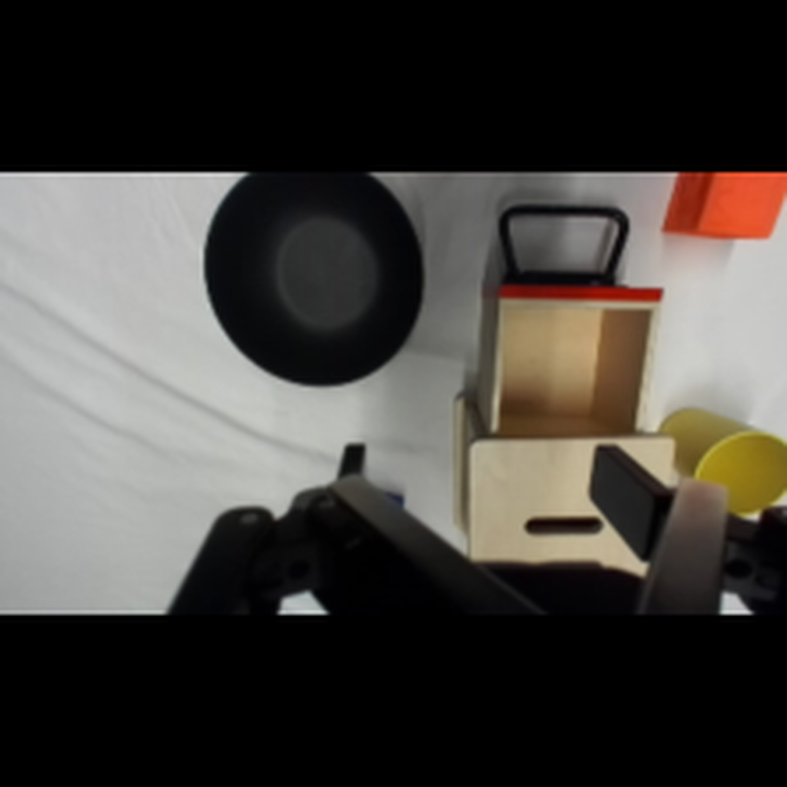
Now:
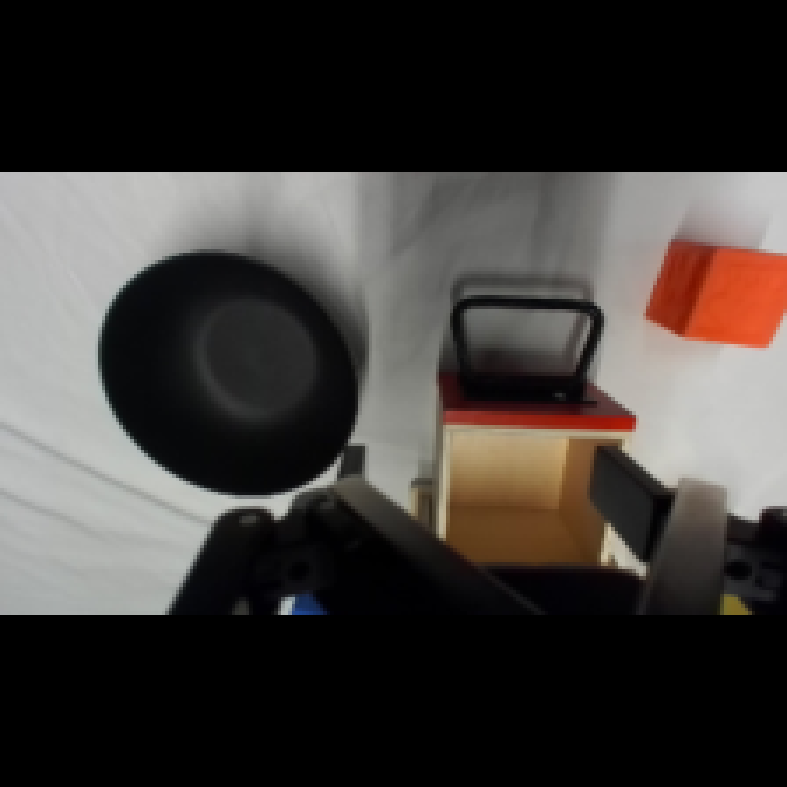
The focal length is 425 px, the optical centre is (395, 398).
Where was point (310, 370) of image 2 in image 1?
[372, 286]
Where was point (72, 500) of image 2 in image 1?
[148, 419]
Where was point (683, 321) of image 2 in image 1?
[696, 218]
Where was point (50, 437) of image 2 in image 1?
[136, 355]
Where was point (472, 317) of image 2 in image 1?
[516, 229]
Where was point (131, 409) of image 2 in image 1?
[225, 306]
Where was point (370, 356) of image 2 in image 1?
[424, 272]
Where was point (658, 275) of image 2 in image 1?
[672, 193]
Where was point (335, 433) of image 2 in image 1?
[397, 331]
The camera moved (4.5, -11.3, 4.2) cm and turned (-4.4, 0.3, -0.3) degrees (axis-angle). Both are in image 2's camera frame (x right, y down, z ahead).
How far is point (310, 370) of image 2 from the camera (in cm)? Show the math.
Same point in image 1: (372, 286)
Lens distortion: small
With the camera's turn undone = (372, 286) rotated by (4.4, -0.3, 0.3) degrees = (370, 250)
Shift in y = 250 - 370 = -120 px
Pixels from centre = 250 - 398 = -148 px
Depth = (focal length * move down - pixels from centre * move ahead) / shift = (425 * (-11.3) - (-148) * 4.2) / (-120) = (-4802.5 - (-621.6)) / (-120) = -4180.9 / (-120) = 34.8 cm
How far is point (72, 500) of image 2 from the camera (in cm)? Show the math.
Same point in image 1: (148, 419)
Lens distortion: small
With the camera's turn undone = (148, 419) rotated by (4.4, -0.3, 0.3) degrees = (145, 385)
Shift in y = 385 - 500 = -115 px
Pixels from centre = 385 - 398 = -13 px
Depth = (focal length * move down - pixels from centre * move ahead) / shift = (425 * (-11.3) - (-13) * 4.2) / (-115) = (-4802.5 - (-54.6)) / (-115) = -4747.9 / (-115) = 41.3 cm
